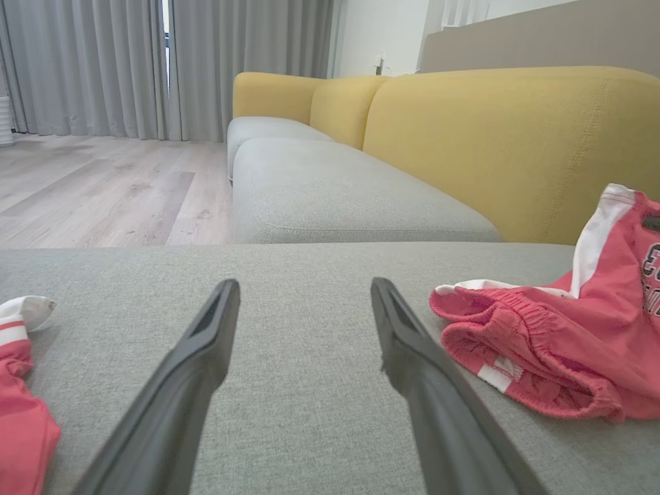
Which of the surface at <454, 257> or the surface at <443, 302> is the shorter distance from the camera? The surface at <443, 302>
Report the depth value at the surface at <187, 70>. ~3.18 m
How far is the surface at <71, 161> from where the picture was taken? ~2.18 m
Does the surface at <469, 119> lie beyond 0.5 m of the camera? Yes
Which lies at the greater depth: the surface at <216, 104> or the surface at <436, 23>? The surface at <216, 104>
Distance, the surface at <443, 302> to the surface at <216, 104>? ~3.63 m
